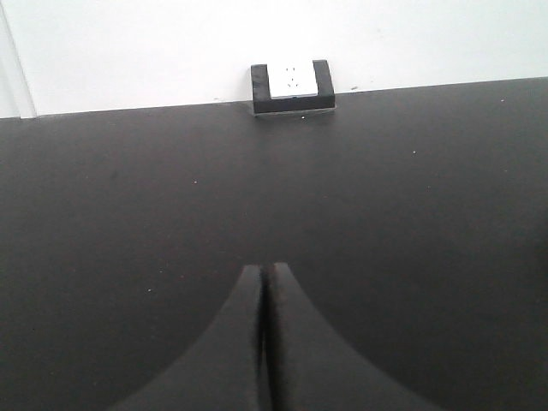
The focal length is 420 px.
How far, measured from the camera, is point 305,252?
38.7cm

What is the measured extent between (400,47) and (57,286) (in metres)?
0.713

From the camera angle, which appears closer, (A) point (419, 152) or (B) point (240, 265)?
(B) point (240, 265)

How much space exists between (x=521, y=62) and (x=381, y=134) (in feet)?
1.385

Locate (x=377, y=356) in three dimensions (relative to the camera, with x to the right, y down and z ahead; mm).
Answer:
(74, 115, 284)

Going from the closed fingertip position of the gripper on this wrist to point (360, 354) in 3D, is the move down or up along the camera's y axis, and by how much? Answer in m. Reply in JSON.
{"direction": "down", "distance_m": 0.084}

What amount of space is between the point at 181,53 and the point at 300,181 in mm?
417

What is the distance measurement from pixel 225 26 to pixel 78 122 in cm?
31.5

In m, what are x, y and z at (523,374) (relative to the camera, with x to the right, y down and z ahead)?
(0.162, 0.120, 0.266)

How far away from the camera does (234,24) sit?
0.768 metres

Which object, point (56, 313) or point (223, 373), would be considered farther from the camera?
point (56, 313)

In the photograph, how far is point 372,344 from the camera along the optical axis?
0.292m

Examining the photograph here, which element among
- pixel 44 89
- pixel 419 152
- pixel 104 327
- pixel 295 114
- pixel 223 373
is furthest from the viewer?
pixel 44 89

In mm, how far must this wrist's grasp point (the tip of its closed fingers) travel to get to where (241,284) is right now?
17

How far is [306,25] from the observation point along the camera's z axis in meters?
0.777

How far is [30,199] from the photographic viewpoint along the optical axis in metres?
0.508

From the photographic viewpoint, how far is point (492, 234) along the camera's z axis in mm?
398

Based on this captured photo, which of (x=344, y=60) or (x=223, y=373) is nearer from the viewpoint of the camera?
(x=223, y=373)

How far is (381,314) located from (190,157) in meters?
0.363

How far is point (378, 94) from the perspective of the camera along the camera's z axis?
0.812m

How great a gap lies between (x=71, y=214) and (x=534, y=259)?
0.459 m

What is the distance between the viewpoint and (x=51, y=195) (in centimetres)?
51.2

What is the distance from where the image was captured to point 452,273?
0.352 metres

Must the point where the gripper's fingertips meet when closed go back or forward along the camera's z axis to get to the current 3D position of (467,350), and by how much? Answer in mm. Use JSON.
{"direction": "forward", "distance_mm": 164}

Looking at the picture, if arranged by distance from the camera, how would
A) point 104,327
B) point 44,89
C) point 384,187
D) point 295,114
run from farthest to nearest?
point 44,89, point 295,114, point 384,187, point 104,327

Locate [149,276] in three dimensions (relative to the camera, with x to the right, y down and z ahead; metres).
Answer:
(-0.102, 0.080, 0.368)

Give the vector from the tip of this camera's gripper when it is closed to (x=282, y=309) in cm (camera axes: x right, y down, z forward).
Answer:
(0.3, -0.4, -3.1)
